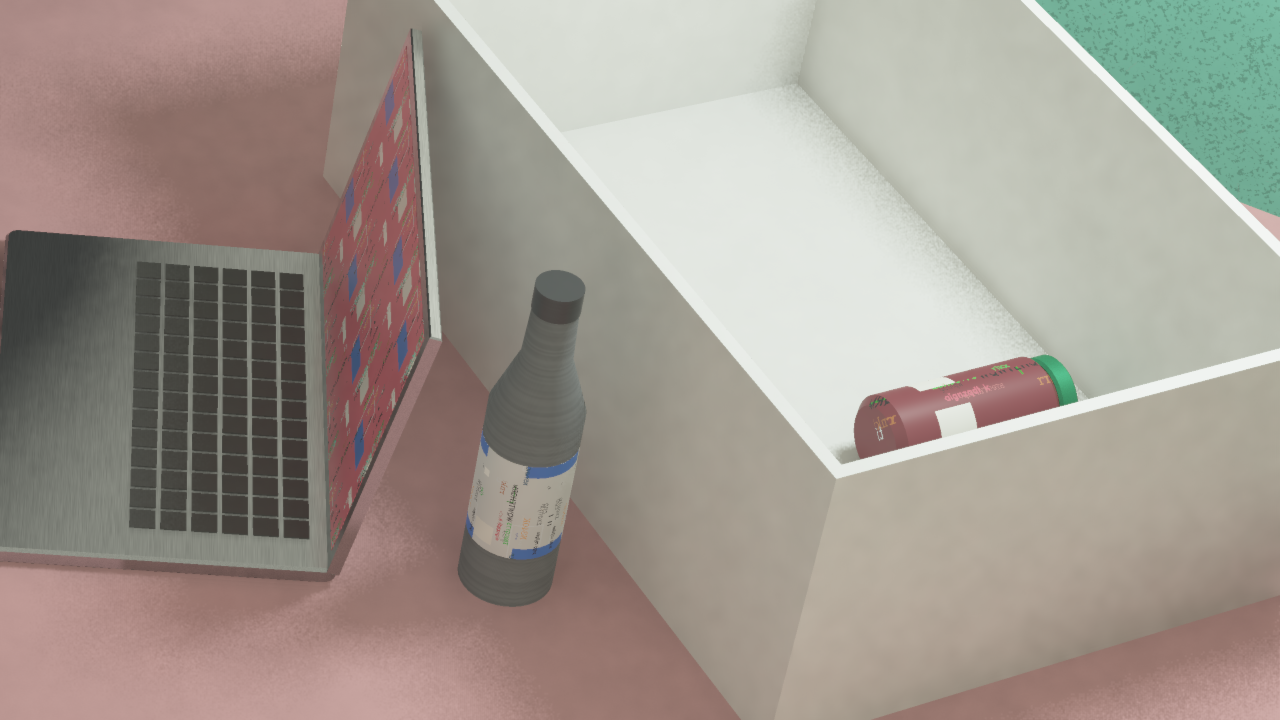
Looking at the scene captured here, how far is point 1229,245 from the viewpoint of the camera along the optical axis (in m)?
2.494

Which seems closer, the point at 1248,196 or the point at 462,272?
the point at 462,272

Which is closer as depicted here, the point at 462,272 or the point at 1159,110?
the point at 462,272

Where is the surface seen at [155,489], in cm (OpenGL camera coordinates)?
(-30.1, -8.1, -242.4)

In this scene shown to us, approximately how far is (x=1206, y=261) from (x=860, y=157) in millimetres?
391

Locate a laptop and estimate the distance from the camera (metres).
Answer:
(221,378), 2.517 metres

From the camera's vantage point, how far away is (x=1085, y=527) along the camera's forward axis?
2374mm

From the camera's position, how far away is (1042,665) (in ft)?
8.029

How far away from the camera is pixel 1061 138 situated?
2.628 m

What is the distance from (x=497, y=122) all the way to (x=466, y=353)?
18.3 centimetres

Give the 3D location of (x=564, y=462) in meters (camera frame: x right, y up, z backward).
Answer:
(-0.045, -0.062, -2.348)

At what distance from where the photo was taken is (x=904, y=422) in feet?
8.263

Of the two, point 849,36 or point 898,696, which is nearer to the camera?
point 898,696

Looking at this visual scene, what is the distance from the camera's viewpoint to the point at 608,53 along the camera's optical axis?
277.8 cm

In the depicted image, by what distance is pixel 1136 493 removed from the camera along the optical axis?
2.380 meters

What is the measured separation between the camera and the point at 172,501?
2416mm

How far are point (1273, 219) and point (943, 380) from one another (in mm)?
429

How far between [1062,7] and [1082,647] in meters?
0.890
